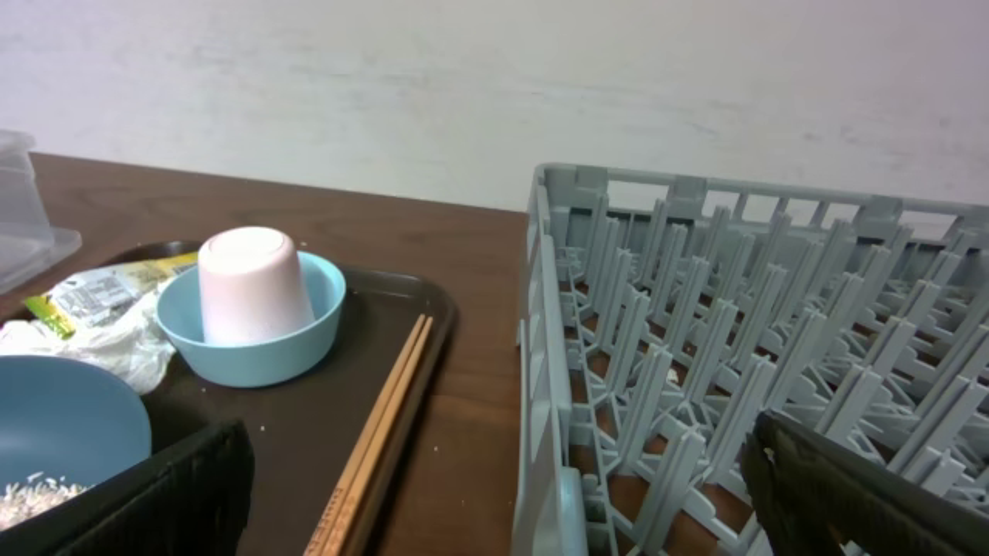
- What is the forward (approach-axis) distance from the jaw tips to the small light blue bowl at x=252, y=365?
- Around 0.186 metres.
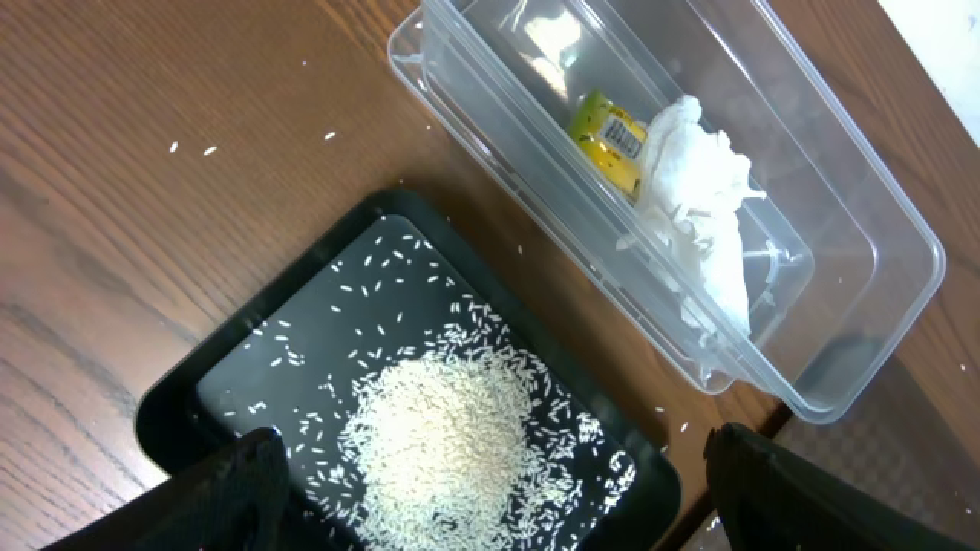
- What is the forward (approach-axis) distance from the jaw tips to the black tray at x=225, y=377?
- Around 0.156 metres.
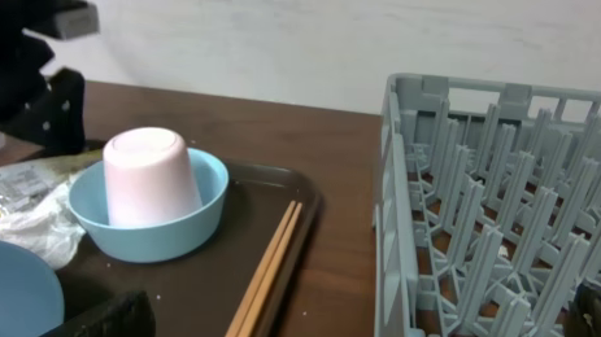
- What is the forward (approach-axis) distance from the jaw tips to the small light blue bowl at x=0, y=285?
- Around 0.136 metres.
